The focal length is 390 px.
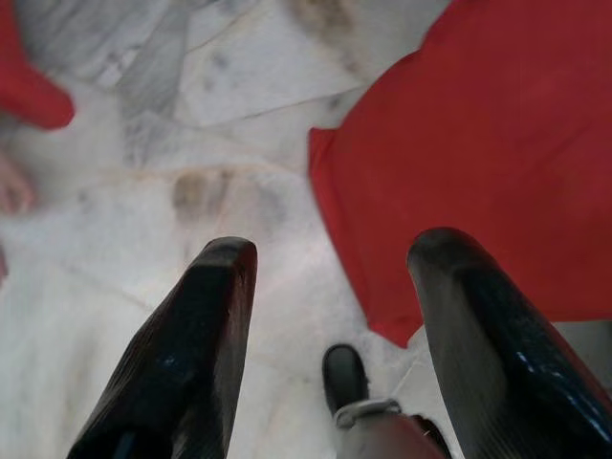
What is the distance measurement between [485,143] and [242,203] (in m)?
0.420

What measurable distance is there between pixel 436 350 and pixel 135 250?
2.206 feet

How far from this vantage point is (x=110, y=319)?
653mm

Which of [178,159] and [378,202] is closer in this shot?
[378,202]

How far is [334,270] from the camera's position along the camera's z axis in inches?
26.39

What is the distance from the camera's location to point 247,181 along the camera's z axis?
0.696m

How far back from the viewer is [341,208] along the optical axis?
0.632 meters

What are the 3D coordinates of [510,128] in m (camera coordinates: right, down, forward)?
(0.195, -0.095, 0.373)

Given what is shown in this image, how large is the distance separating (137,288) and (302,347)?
0.298 m

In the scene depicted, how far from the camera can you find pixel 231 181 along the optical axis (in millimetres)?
696

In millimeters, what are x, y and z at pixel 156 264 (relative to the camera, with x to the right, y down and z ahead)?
(-260, 65, 671)

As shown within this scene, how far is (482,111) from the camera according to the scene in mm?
391

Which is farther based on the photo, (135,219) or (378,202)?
(135,219)

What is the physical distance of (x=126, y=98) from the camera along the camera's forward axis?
2.379 ft

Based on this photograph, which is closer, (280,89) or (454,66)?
(454,66)

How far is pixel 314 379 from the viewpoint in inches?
25.18

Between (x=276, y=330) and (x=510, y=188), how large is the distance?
0.423 metres

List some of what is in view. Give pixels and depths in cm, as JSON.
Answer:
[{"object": "floor", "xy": [144, 239], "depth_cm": 67.8}]
